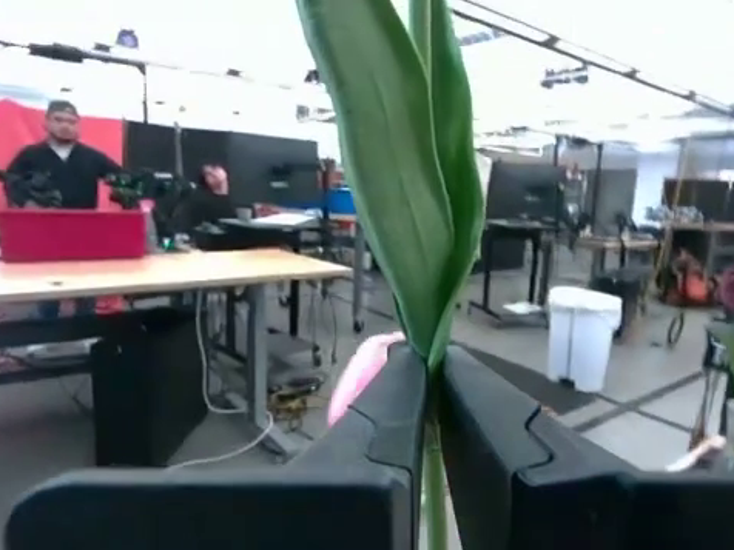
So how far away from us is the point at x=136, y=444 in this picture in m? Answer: ~2.06 meters.
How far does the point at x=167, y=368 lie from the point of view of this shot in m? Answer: ~2.14 meters.
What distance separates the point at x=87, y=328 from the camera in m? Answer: ~2.20 meters.
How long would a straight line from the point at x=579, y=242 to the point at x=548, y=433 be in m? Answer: ~5.26 meters.
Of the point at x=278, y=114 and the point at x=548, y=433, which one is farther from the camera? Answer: The point at x=278, y=114.
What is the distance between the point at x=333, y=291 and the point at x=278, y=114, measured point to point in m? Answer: ~1.82 meters.
